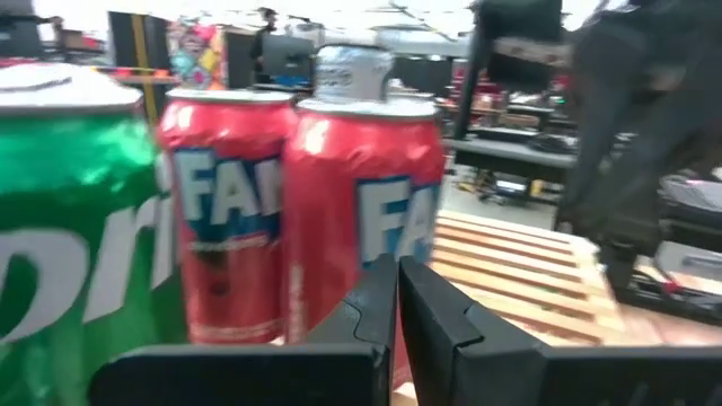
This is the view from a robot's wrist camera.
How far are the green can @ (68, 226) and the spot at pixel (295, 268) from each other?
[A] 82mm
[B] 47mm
A
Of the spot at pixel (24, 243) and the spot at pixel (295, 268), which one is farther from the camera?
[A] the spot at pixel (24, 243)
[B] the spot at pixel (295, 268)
B
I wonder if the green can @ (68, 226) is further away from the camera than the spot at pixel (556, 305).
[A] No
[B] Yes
A
